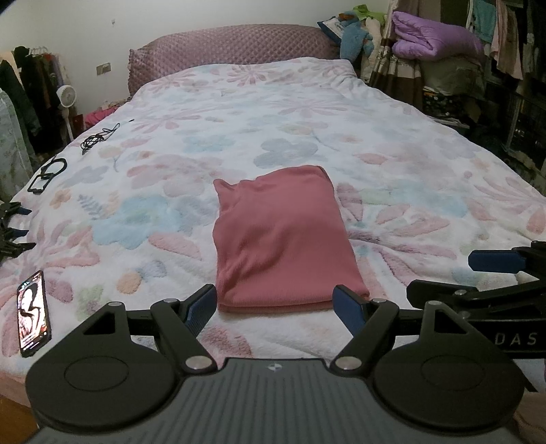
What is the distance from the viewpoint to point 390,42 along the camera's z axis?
1.417m

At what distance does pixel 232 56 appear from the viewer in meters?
1.722

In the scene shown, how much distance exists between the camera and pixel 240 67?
1.644 m

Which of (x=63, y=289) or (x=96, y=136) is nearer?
(x=63, y=289)

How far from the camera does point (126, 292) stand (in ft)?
0.875

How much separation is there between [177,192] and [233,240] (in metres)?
0.228

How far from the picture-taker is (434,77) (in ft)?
4.465

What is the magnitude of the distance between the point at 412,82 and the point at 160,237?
6.606ft

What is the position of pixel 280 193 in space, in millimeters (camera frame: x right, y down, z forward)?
(10, -55, 398)

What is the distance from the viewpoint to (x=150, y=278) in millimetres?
287

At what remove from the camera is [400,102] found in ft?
3.524

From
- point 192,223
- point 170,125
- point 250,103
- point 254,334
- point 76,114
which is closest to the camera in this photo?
point 254,334

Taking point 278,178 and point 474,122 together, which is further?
point 474,122

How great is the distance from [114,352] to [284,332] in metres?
0.212

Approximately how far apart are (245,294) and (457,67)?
2.022 metres

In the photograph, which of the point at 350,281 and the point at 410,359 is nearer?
the point at 410,359

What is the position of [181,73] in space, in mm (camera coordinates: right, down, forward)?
(-735, -1224, 1648)

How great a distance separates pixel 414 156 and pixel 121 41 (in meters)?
2.821

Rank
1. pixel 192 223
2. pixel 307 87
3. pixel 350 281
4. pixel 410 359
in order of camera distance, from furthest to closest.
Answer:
1. pixel 307 87
2. pixel 192 223
3. pixel 350 281
4. pixel 410 359

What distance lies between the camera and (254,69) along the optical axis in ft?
5.310

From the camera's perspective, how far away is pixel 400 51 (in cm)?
138.8

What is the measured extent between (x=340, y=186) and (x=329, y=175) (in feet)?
0.211

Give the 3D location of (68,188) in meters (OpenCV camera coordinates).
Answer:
(-0.541, -0.103, 0.502)
